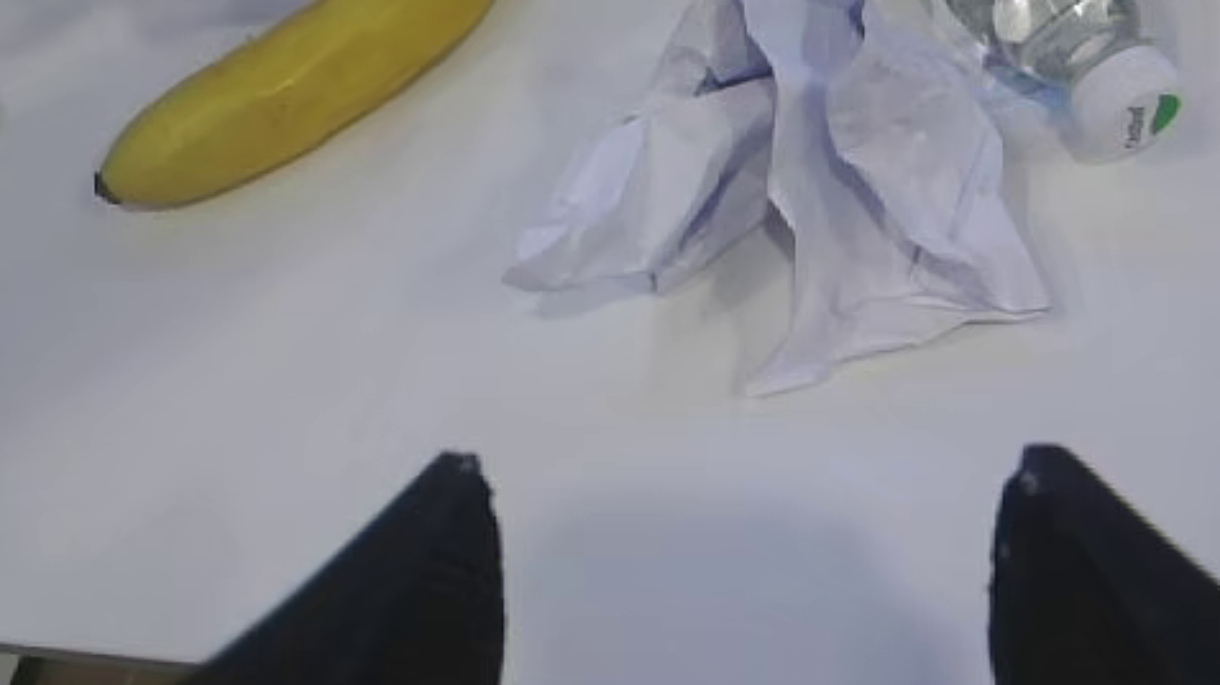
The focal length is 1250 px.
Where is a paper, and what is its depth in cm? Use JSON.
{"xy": [801, 106], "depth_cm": 35.1}
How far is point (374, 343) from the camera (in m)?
0.401
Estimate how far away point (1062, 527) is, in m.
0.098
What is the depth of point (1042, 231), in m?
0.398
